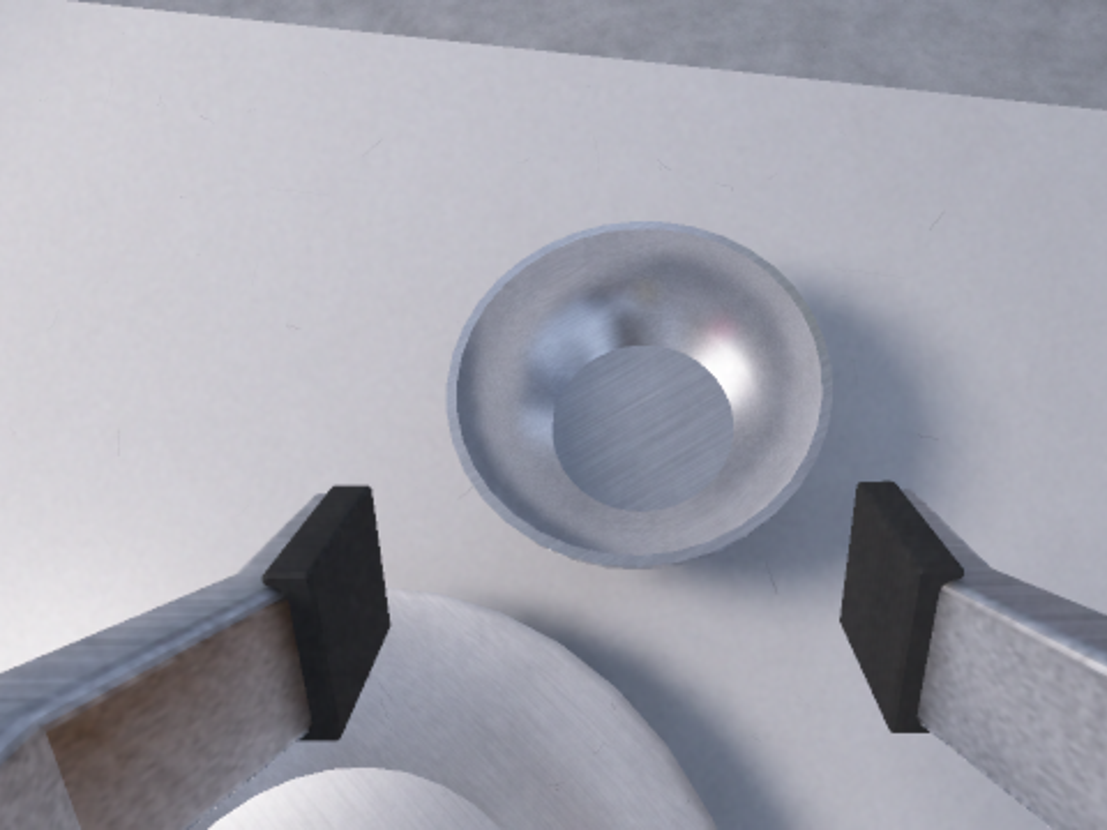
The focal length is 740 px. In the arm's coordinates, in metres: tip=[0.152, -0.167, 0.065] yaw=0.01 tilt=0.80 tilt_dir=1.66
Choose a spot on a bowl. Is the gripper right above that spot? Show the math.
Bowl: at (639, 395)
Where the gripper would land if it went straight down: (650, 659)
Gap right in the picture ~ -0.001 m
Gap up in the picture ~ 0.086 m
Picture right, in the arm's axes = (cos(yaw), sin(yaw)) = (cos(0.01), sin(0.01)) = (1.000, 0.010)
Picture up, in the arm's axes = (-sin(yaw), cos(yaw)) = (-0.010, 1.000)
Move = gap right * picture right + gap up * picture up = -0.001 * (1.000, 0.010) + 0.086 * (-0.010, 1.000) = (-0.002, 0.086) m
Goal = tip + move = (0.152, -0.167) + (-0.002, 0.086) = (0.150, -0.081) m
Distance to move = sqrt((-0.002)**2 + 0.086**2) = 0.086 m
Lined up (within 0.02 m)? 0.086 >= 0.02, so no
